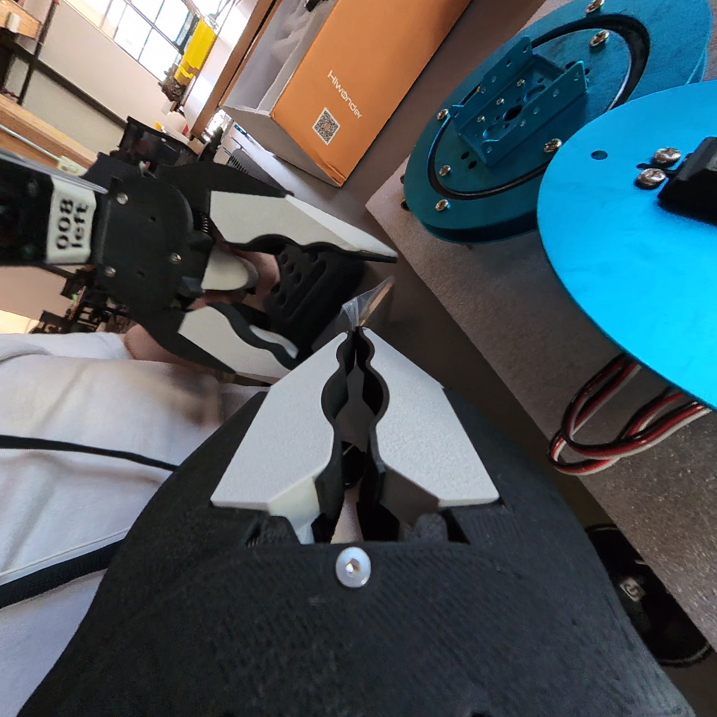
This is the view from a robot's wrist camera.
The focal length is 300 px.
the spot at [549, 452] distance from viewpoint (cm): 10.8
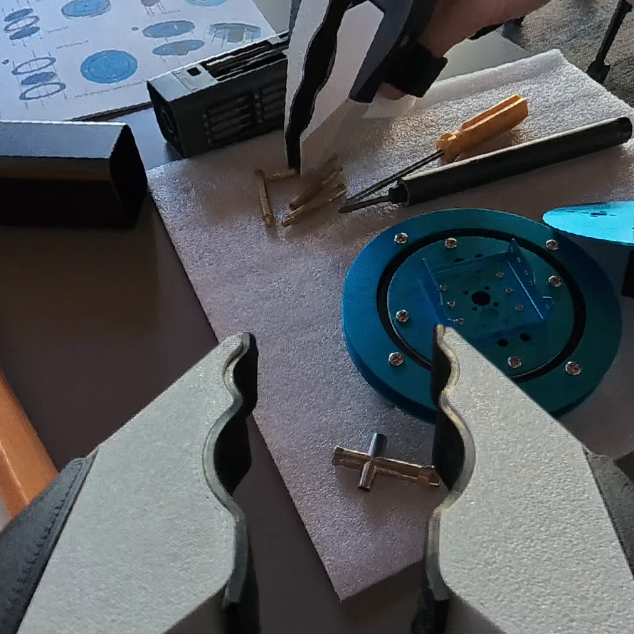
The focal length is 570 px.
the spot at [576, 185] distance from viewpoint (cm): 34.5
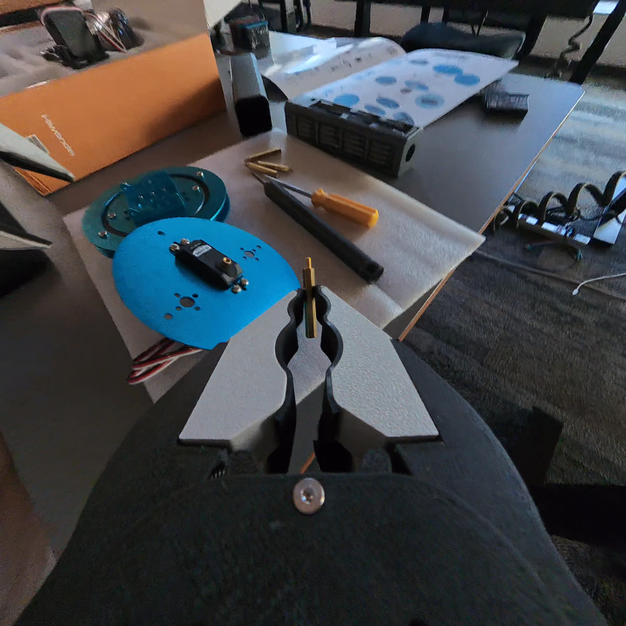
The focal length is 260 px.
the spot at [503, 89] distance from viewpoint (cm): 38.0
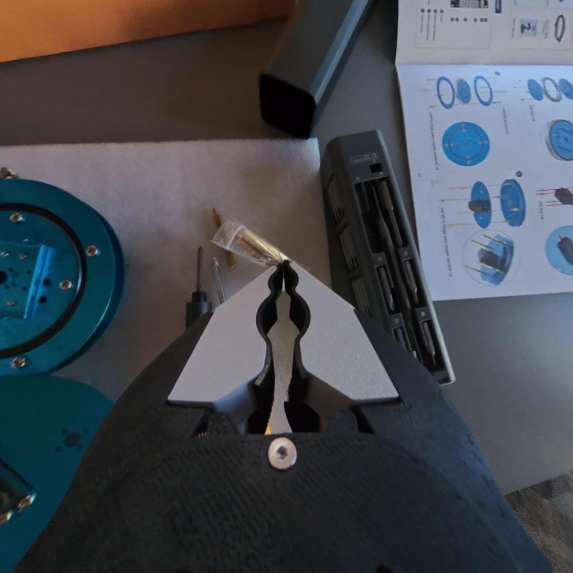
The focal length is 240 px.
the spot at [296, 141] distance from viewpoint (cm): 19.6
